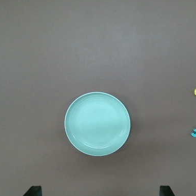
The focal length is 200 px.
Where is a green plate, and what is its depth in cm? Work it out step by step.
Location: (97, 123)
Edge pixels: (64, 124), (130, 124)
Span in the image = 130 − 64 = 66 px
Actual span ≈ 19.9 cm
Depth = focal length × actual span / span in the image = 200 × 19.9 / 66 = 60.3 cm
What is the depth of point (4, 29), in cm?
57.5
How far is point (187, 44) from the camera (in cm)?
57.4
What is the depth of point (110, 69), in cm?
59.2
